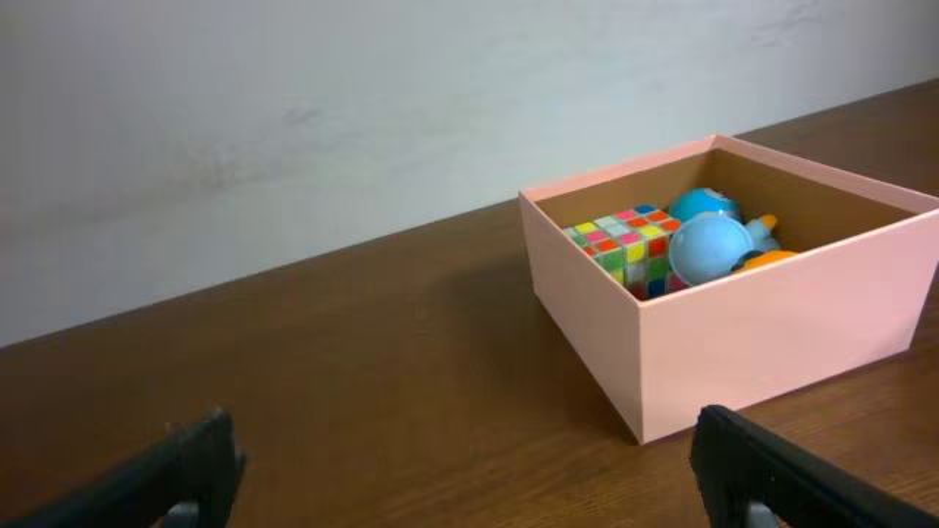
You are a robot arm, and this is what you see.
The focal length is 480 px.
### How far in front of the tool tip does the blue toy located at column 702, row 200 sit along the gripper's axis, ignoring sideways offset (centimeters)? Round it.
30 centimeters

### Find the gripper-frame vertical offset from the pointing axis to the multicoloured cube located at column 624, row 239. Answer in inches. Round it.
3 inches down

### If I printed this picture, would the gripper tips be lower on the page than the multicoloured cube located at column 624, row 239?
yes

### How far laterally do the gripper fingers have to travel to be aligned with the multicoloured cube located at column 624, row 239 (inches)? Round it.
5 inches right

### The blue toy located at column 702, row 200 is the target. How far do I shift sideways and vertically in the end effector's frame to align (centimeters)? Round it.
19 centimeters right, then 5 centimeters down

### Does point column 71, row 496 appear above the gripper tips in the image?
no

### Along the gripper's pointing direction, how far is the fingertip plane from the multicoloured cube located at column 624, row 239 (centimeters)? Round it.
28 centimeters

